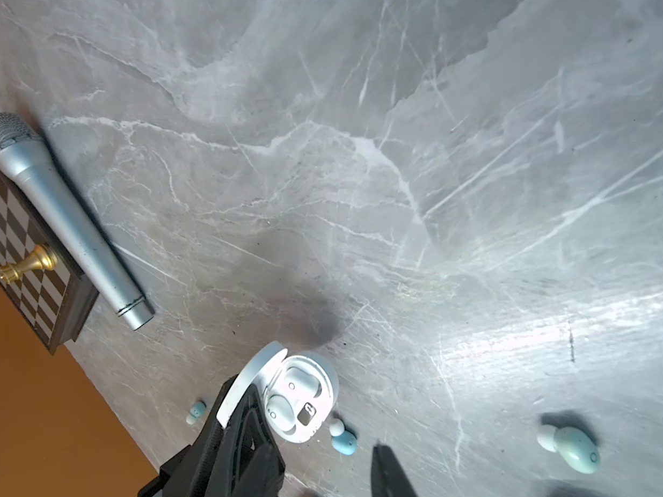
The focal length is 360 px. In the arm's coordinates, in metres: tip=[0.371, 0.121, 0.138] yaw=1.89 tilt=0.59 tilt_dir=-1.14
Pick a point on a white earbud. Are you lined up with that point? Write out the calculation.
White earbud: pixel (566, 441)
Going straight down, the gripper lands at: (455, 253)
Gap right in the picture ≈ 0.072 m
Gap up in the picture ≈ -0.074 m
Picture right, in the arm's axes = (cos(yaw), sin(yaw)) = (cos(1.89), sin(1.89)) = (-0.314, 0.949)
Picture up, in the arm's axes = (-sin(yaw), cos(yaw)) = (-0.949, -0.314)
Move = gap right × picture right + gap up × picture up = 0.072 × (-0.314, 0.949) + (-0.074) × (-0.949, -0.314) = (0.048, 0.092) m
Goal = tip + move = (0.371, 0.121) + (0.048, 0.092) = (0.419, 0.213) m
Length of the move = √(0.048² + 0.092²) = 0.104 m
Lined up (within 0.02 m)? 0.104 ≥ 0.02, so no
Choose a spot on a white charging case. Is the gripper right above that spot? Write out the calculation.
White charging case: pixel (266, 372)
Going straight down, the gripper lands at: (455, 253)
Gap right in the picture ≈ -0.078 m
Gap up in the picture ≈ -0.068 m
Picture right, in the arm's axes = (cos(yaw), sin(yaw)) = (cos(1.89), sin(1.89)) = (-0.314, 0.949)
Picture up, in the arm's axes = (-sin(yaw), cos(yaw)) = (-0.949, -0.314)
Move = gap right × picture right + gap up × picture up = -0.078 × (-0.314, 0.949) + (-0.068) × (-0.949, -0.314) = (0.089, -0.053) m
Goal = tip + move = (0.371, 0.121) + (0.089, -0.053) = (0.460, 0.068) m
Length of the move = √(0.089² + (-0.053)²) = 0.104 m
Lined up (within 0.02 m)? 0.104 ≥ 0.02, so no
